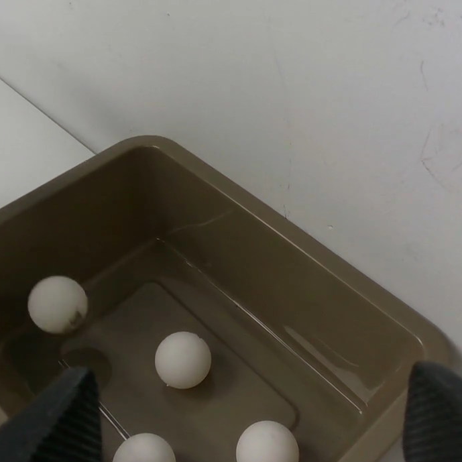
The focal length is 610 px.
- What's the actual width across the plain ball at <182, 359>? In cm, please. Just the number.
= 3.9
